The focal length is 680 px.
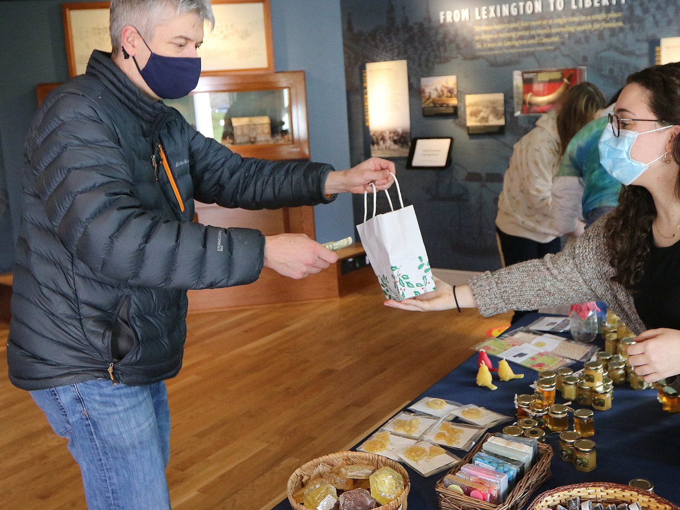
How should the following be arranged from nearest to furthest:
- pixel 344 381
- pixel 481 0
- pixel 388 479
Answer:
pixel 388 479 → pixel 344 381 → pixel 481 0

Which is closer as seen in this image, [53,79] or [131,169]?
[131,169]

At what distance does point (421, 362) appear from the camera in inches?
177

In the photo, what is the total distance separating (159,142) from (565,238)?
14.4 ft

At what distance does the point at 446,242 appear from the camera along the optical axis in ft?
21.0

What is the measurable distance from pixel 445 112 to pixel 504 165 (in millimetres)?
750

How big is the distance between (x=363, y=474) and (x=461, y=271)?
4.89 meters

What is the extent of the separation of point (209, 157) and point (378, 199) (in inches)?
178

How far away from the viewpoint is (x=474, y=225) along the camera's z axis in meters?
6.18

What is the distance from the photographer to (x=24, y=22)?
6.50 meters

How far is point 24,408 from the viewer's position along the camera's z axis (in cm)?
434

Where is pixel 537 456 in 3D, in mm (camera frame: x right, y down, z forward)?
(484, 496, 1636)

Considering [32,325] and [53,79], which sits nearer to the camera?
[32,325]

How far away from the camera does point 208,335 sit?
5.48 m

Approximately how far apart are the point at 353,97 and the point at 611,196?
4.33 metres

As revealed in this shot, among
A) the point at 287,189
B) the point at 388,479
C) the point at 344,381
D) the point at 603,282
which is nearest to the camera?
the point at 388,479

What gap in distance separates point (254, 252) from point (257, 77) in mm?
5141

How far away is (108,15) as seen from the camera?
21.9 feet

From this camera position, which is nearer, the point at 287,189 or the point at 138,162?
the point at 138,162

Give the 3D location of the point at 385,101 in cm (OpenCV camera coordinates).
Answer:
(44, -149, 650)

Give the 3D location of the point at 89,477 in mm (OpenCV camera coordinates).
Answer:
(-613, 547, 1740)

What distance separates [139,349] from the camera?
5.56 feet

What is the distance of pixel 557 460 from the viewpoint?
1.73m
